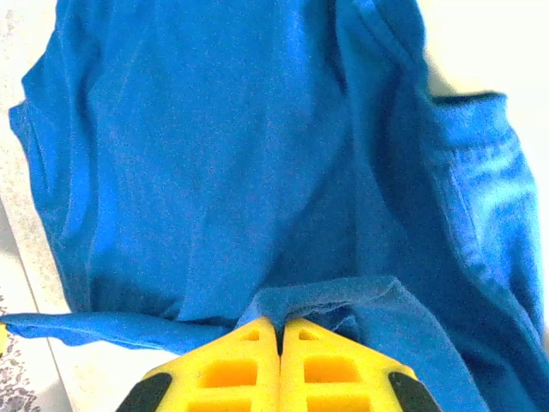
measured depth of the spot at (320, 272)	203 mm
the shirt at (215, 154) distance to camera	241 mm
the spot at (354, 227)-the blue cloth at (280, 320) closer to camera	the blue cloth at (280, 320)
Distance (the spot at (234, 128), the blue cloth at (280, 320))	165 mm
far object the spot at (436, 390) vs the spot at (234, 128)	the spot at (234, 128)
